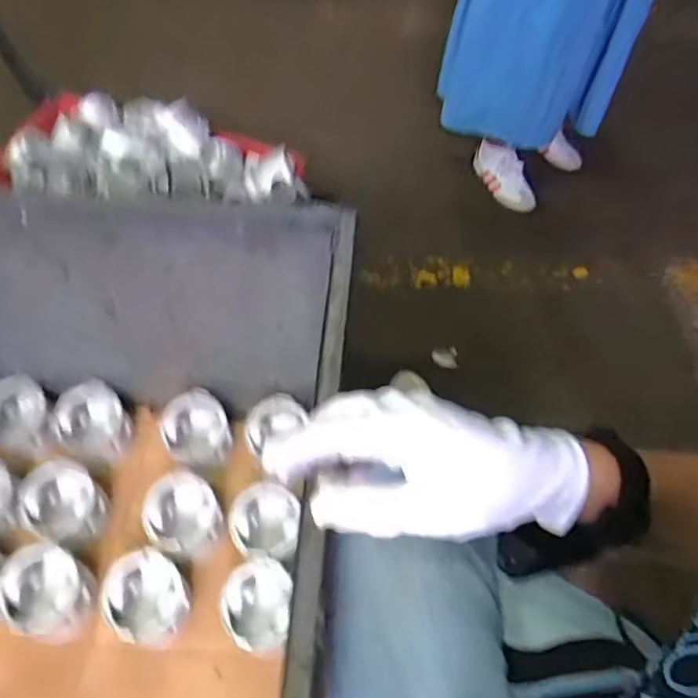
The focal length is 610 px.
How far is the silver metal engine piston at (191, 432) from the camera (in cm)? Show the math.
Edges: (195, 388), (195, 467)
Physical size ≈ 12.3 cm
Apparent size = 467 - 388 = 79 px
Depth = focal length * physical size / apparent size = 610 * 12.3 / 79 = 95.0 cm
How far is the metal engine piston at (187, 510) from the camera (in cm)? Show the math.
Edges: (182, 469), (182, 559)
Physical size ≈ 13.1 cm
Apparent size = 559 - 469 = 90 px
Depth = focal length * physical size / apparent size = 610 * 13.1 / 90 = 88.8 cm
